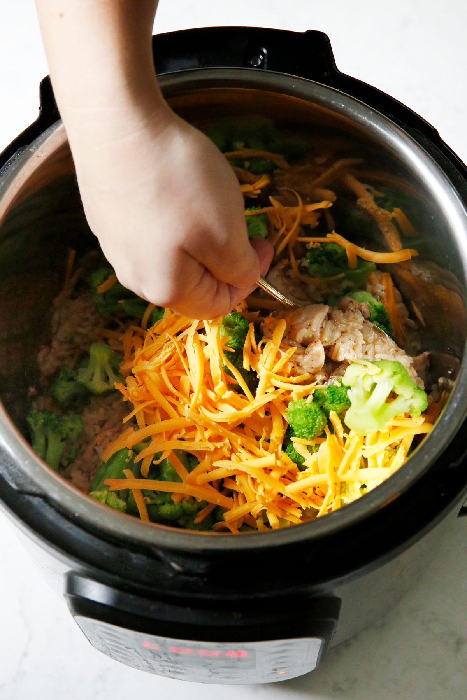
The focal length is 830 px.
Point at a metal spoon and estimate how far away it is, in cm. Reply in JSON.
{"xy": [276, 293], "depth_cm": 43.3}
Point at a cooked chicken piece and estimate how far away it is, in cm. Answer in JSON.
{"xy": [306, 322], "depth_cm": 42.7}
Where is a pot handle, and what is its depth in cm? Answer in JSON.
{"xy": [248, 52], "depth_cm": 40.4}
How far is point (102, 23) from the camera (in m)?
0.286
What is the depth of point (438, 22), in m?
0.555
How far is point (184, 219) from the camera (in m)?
0.303
